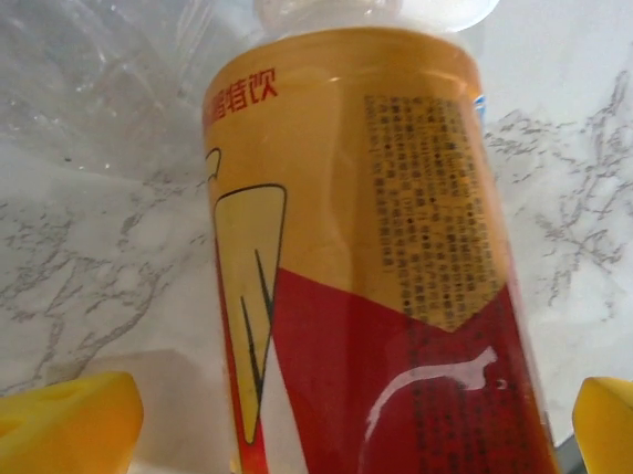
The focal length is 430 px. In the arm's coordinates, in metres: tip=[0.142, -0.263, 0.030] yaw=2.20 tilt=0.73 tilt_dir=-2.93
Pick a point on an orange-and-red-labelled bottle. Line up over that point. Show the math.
Orange-and-red-labelled bottle: pixel (376, 287)
Where the gripper would land: (357, 398)
Offset right in the image ~ -0.011 m (measured parallel to the ground, though from here the point appears right of the landing spot)
Offset up in the image ~ 0.020 m
Image right, in the arm's axes = (cos(yaw), sin(yaw)) = (cos(2.20), sin(2.20)) = (-0.589, 0.808)
Image up, in the arm's axes = (-sin(yaw), cos(yaw)) = (-0.808, -0.589)
Move = offset right * image right + offset up * image up = -0.011 * (-0.589, 0.808) + 0.020 * (-0.808, -0.589) = (-0.010, -0.021) m
Target = tip + move = (0.142, -0.263) + (-0.010, -0.021) = (0.132, -0.284) m
Length of the move = sqrt((-0.010)**2 + (-0.021)**2) = 0.023 m
Lined up to begin with (within 0.02 m)? 0.023 >= 0.02, so no
